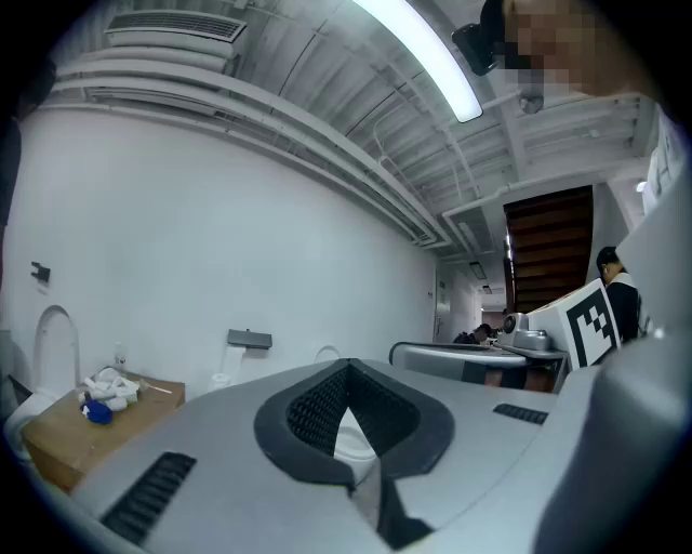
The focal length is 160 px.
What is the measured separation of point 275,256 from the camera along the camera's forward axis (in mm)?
1174

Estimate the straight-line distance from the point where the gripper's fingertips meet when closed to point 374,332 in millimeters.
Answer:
1698

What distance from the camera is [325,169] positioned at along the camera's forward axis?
1.397 m

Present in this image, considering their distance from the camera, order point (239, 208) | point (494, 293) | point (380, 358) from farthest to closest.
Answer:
point (494, 293)
point (380, 358)
point (239, 208)

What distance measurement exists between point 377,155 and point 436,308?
251.2cm

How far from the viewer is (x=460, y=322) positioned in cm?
340.6

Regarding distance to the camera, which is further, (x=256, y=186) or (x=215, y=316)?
(x=256, y=186)

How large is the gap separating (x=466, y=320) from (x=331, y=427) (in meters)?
4.998

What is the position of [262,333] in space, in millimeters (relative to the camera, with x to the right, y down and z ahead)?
(-571, 390, 1014)

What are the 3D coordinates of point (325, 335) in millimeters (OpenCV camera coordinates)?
(-169, 505, 1340)

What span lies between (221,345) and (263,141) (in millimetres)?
1660

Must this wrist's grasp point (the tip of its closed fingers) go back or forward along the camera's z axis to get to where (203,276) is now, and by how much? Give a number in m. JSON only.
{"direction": "forward", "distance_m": 0.747}

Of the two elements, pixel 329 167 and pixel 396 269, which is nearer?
pixel 329 167

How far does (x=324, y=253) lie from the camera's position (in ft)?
4.745

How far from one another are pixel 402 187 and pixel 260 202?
1326 millimetres

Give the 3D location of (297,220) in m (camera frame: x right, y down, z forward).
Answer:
(-0.410, -0.484, 1.326)

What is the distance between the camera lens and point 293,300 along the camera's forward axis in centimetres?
121.6

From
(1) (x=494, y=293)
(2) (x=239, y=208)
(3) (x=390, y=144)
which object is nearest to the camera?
(2) (x=239, y=208)

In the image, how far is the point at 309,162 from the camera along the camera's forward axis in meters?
1.292

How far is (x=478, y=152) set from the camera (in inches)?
42.37

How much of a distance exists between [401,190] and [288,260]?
1293 millimetres

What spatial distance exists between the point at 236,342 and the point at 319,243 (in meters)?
1.002

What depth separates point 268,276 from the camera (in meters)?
1.124

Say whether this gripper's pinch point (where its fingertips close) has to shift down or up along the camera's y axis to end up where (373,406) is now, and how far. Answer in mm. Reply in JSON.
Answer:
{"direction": "down", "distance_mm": 18}

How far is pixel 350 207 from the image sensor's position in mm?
1730

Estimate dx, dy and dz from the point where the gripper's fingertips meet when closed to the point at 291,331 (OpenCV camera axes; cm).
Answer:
(-41.9, 36.2, 105.8)

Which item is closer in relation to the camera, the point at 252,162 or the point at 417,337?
the point at 252,162
